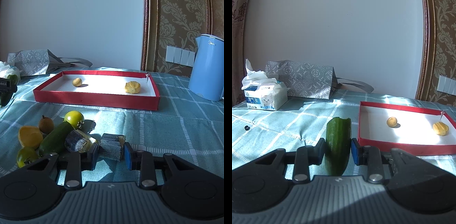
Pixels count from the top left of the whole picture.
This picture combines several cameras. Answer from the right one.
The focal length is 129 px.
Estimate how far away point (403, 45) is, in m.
0.58
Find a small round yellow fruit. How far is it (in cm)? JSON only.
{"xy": [392, 122], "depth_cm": 30.1}
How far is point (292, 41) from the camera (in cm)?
69.4
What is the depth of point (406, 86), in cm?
66.6
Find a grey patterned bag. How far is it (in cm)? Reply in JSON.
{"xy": [308, 81], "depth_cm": 45.3}
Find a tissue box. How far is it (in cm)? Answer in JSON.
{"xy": [265, 98], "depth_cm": 34.5}
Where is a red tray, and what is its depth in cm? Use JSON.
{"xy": [411, 146], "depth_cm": 20.7}
